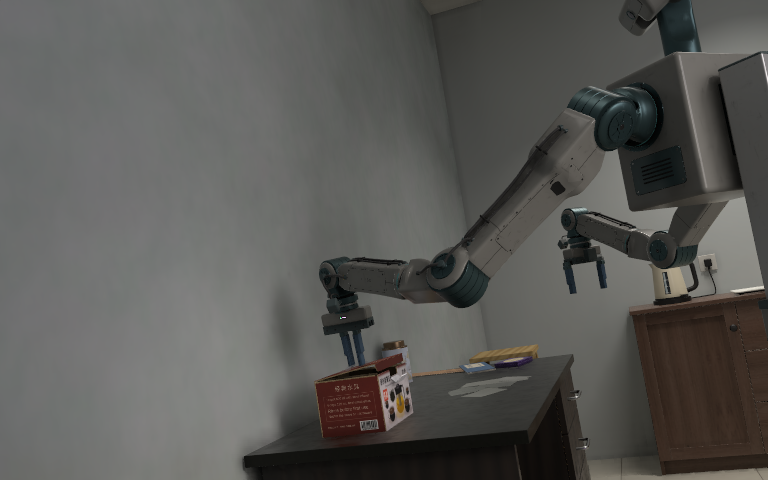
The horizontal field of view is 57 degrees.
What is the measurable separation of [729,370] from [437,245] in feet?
4.877

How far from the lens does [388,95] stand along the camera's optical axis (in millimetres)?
3061

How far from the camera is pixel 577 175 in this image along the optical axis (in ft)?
4.340

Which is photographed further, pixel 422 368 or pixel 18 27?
pixel 422 368

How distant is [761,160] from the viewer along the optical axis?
4.105 ft

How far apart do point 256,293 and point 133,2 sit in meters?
0.687

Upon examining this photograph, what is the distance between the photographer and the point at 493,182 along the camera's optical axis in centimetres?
410.0

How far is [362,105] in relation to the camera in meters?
2.693

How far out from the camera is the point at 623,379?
3830 millimetres

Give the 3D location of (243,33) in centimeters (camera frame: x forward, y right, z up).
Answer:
(185.2, -37.0, 54.4)

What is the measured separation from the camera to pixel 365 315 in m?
1.602

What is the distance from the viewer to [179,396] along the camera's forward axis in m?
1.329

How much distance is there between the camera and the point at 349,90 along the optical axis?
2580mm

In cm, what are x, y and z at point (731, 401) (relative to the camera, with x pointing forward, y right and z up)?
(329.4, 162.7, -75.6)

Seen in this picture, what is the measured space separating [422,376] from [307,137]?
927 millimetres

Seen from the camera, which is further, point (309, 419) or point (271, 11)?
point (271, 11)

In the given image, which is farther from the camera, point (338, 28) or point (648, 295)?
point (648, 295)

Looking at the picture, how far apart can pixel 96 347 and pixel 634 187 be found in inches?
41.24

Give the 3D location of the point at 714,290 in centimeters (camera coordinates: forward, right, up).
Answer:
(370.0, 173.8, -26.6)

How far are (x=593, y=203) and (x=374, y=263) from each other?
266.4 cm

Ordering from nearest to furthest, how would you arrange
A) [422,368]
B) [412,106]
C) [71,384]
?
[71,384]
[422,368]
[412,106]

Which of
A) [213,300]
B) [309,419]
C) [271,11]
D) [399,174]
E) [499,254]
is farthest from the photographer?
[399,174]

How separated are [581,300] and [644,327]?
0.530m
